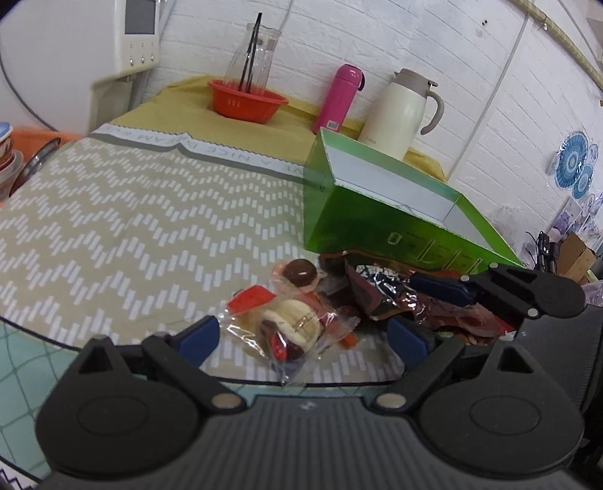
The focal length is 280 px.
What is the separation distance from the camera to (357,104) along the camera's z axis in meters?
0.680

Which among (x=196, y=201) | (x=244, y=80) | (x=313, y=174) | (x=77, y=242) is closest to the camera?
(x=77, y=242)

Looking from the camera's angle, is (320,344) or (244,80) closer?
(320,344)

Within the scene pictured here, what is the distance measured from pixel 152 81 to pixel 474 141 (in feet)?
3.227

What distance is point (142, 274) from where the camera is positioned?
0.164 meters

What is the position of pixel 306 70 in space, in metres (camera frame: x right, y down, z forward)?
(-0.013, -0.456, 0.605)

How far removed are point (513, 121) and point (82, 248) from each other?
3.771ft

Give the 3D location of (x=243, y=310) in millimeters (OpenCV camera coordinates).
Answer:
(-41, 36, 166)

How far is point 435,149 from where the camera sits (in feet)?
2.583

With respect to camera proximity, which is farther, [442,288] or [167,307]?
[442,288]

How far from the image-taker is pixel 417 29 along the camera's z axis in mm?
542

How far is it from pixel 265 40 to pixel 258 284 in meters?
0.505

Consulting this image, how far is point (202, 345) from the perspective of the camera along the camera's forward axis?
11.3cm

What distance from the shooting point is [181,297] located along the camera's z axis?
0.165 m

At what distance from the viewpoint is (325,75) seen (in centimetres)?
62.1

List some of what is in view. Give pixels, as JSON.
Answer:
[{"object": "clear-wrapped pastry", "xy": [290, 328]}]

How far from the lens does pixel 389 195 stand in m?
0.444
